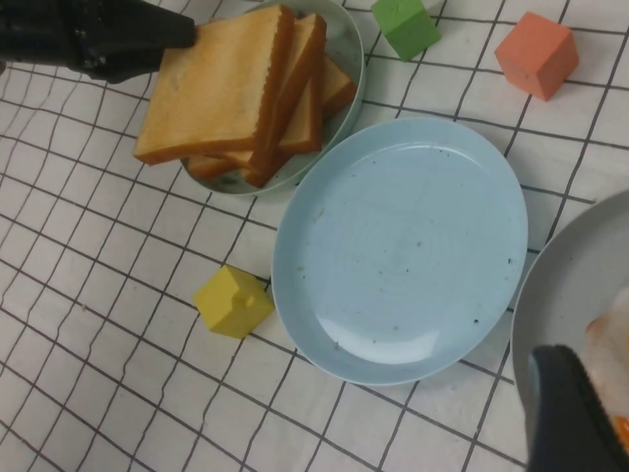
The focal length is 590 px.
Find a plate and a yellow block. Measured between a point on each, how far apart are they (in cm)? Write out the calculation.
Plate: pixel (401, 243), depth ≈ 42.7 cm
Yellow block: pixel (232, 302), depth ≈ 43.6 cm
Gap in the image plane ≈ 13.1 cm
Depth gap = 43.6 - 42.7 = 0.9 cm
Straight-line distance = √(gap in the image plane² + depth gap²) = √(13.1² + 0.9²) = 13.1 cm
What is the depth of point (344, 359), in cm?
41.1
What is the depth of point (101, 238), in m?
0.583
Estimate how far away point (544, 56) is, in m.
0.391
